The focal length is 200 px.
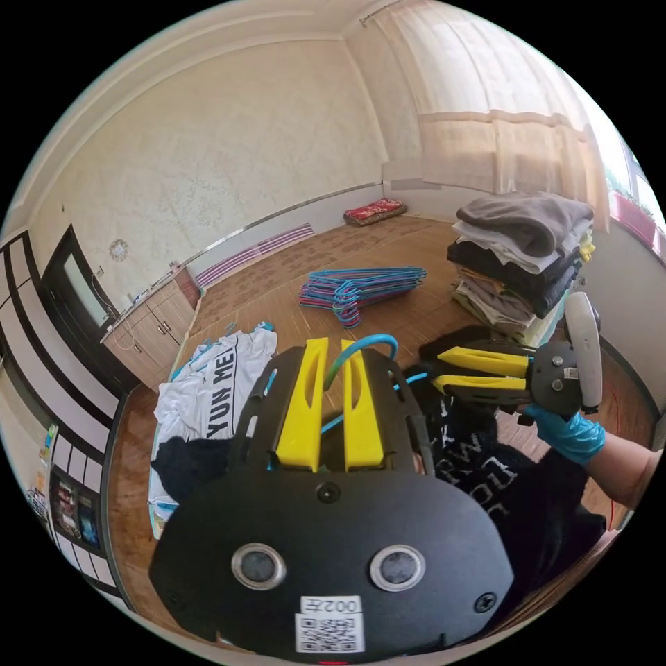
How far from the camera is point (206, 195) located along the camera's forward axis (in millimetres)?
1246

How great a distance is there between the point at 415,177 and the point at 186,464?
7.801 ft

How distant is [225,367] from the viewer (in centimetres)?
65.7

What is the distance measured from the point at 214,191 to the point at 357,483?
2.134 m

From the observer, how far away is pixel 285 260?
1.470 metres

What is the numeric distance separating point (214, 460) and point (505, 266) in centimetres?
81.2

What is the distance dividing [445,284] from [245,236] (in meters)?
1.771

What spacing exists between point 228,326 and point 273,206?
135.5 cm

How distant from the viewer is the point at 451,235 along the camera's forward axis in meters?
1.019

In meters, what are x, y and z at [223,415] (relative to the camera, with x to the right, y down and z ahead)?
(-0.334, 0.230, 0.496)

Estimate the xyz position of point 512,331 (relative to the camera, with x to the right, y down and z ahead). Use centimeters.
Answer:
(47.4, -1.6, 40.1)

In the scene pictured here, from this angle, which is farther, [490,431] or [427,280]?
[427,280]

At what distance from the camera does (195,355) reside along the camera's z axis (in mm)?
774

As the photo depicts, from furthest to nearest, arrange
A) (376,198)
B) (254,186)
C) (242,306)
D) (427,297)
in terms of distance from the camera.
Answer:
(376,198), (254,186), (242,306), (427,297)

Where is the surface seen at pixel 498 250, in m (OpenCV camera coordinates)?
(0.358, -0.193, 0.318)

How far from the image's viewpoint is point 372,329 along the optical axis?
0.601 metres

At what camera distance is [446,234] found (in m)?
1.054

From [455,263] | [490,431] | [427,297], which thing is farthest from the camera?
[427,297]

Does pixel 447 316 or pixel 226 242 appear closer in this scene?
pixel 447 316

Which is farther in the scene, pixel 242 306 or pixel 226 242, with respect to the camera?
pixel 226 242

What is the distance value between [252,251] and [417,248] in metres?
1.492

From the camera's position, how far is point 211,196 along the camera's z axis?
4.186 ft

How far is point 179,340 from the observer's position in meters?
1.455
